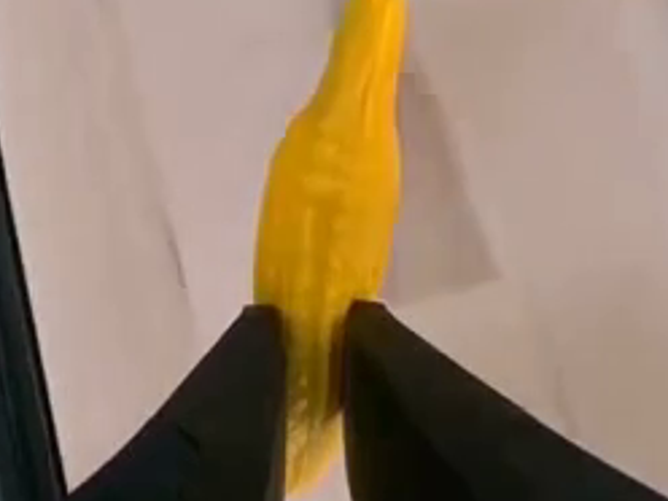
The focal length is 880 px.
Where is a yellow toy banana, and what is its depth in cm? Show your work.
Pixel: (332, 195)
Opposite edges: (262, 219), (390, 240)
Size in pixels = √((390 − 262)² + (240 − 219)²) = 130 px
True size ≈ 1.6 cm
Distance = focal length × true size ÷ size in pixels = 880 × 1.6 ÷ 130 = 10.8 cm
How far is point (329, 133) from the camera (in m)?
0.108
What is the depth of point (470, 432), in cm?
7.1
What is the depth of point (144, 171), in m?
0.257
